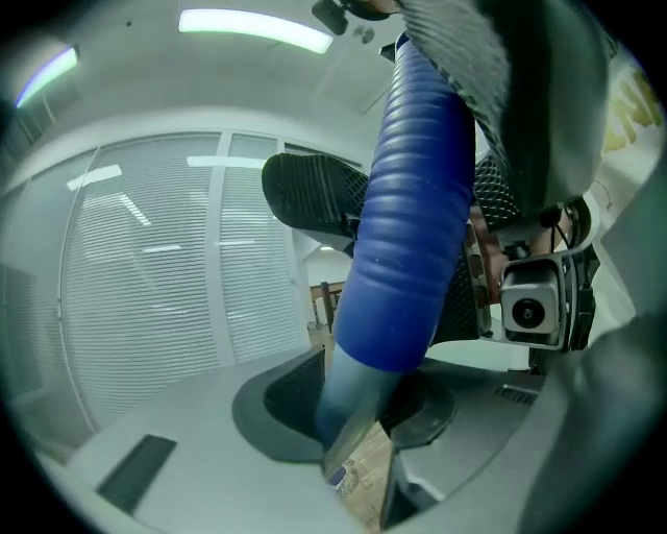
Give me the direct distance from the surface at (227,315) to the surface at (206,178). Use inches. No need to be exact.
Estimated: 35 in.

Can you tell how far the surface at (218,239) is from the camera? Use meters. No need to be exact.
It's about 0.78 m away.

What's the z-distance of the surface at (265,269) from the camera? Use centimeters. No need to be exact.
About 90 cm.

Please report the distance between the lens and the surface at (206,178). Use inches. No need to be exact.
Somewhere near 31 in.

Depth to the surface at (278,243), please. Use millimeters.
Depth: 981 mm.

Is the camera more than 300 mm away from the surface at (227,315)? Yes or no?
Yes.

